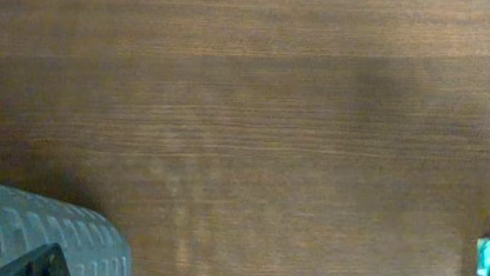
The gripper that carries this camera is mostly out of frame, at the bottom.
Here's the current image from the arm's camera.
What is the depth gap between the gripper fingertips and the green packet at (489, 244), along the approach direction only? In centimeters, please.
24.2cm.
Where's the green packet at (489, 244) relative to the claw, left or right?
Right.
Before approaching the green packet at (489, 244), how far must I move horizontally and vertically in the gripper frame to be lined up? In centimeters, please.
18.1cm right and 22.1cm down.
